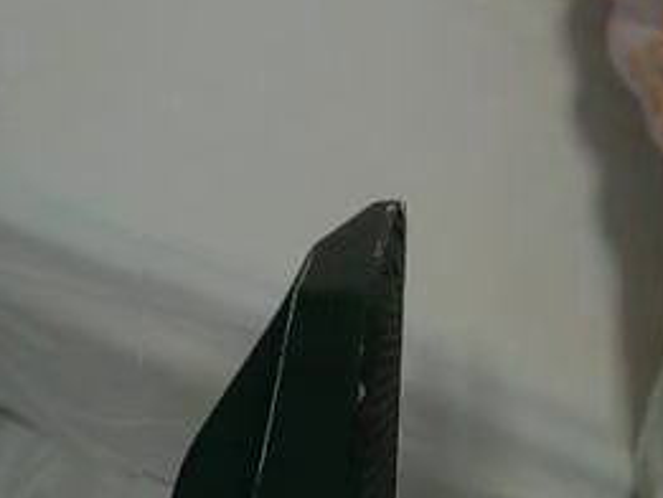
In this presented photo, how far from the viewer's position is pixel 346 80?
1.238 ft

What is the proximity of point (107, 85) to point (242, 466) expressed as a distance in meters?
0.330

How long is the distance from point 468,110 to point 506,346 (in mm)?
87

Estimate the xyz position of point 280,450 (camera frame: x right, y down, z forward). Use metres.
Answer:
(-0.003, 0.015, 0.080)

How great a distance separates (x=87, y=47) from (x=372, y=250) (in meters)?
0.321

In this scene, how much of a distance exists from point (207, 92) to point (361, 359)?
1.011ft

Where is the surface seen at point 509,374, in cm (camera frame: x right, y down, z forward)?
(5.8, 4.0, 33.4)

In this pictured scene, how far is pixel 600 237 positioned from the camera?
34.2 cm

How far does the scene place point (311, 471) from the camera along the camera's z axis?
0.078 metres

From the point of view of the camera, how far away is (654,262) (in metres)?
0.336

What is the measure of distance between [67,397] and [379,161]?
0.202 metres

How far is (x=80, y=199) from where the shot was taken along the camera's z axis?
1.250 ft

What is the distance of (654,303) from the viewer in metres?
0.332

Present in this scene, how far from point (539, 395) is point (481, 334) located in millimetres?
27

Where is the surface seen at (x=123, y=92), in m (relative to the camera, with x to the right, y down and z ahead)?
(-0.076, -0.058, 0.389)

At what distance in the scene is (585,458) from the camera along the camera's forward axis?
12.79 inches

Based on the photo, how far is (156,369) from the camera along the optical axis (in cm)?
40.6

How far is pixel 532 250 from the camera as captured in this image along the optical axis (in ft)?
1.132
